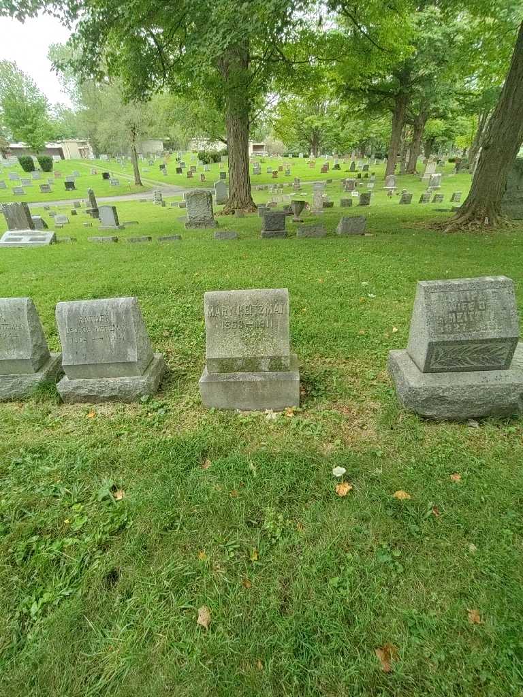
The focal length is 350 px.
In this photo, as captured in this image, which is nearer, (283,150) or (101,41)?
(101,41)

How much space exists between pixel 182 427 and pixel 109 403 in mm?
1028

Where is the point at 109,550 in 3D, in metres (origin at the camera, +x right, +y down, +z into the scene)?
(-1.05, 1.39, 2.39)

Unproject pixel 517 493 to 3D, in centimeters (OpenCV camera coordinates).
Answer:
(192, 109, 261)

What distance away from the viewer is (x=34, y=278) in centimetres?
797

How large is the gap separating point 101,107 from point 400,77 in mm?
25582

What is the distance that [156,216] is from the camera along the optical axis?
713 inches

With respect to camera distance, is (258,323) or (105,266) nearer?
(258,323)

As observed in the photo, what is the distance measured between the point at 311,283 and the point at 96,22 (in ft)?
28.6

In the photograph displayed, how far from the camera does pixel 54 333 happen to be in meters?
5.42

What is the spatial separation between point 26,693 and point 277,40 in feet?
46.0

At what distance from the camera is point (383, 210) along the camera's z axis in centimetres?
1570

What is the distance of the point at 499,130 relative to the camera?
9344mm

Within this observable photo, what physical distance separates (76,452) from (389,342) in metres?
3.93

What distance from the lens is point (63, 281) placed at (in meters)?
7.53

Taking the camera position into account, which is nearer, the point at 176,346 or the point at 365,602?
the point at 365,602

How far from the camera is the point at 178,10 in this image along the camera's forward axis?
8031 mm

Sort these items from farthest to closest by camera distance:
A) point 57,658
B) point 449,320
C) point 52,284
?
point 52,284
point 449,320
point 57,658

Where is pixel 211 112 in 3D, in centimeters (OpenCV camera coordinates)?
(-348, -1639, 2414)

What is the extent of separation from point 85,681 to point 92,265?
856cm

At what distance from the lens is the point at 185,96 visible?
587 inches

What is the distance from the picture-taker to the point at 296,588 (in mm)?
2109

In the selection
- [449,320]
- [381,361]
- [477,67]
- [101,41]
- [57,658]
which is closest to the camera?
[57,658]
